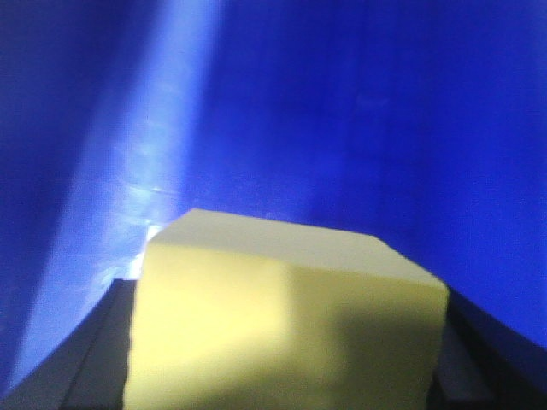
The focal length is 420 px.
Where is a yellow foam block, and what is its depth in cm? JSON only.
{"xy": [261, 313], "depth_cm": 8.1}
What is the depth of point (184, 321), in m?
0.08
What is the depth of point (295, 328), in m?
0.08
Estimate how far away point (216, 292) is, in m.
0.08
